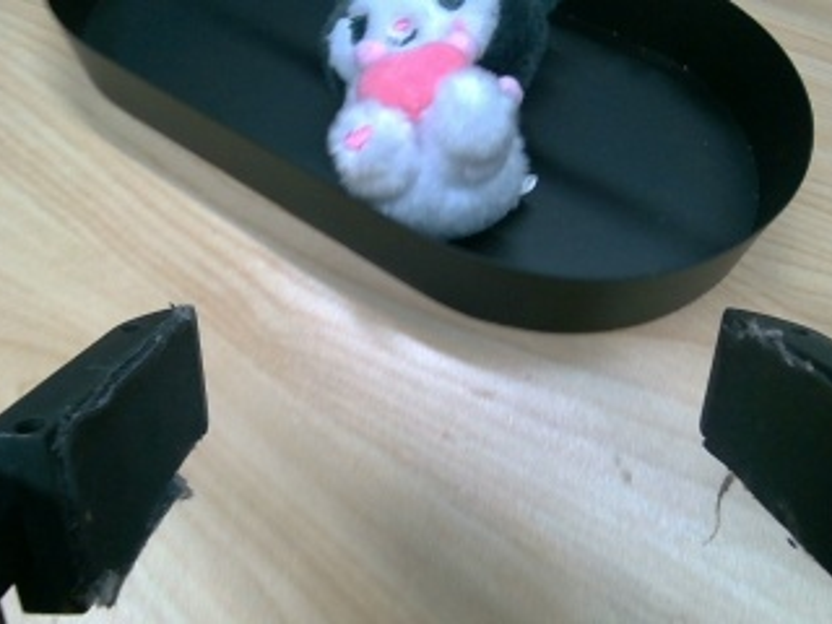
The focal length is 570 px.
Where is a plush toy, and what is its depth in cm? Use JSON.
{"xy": [432, 58], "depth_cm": 15.5}
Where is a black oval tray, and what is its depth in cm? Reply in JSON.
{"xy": [669, 123], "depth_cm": 21.1}
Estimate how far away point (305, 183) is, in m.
0.169
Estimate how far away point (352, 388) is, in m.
0.160
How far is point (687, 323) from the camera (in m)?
0.169
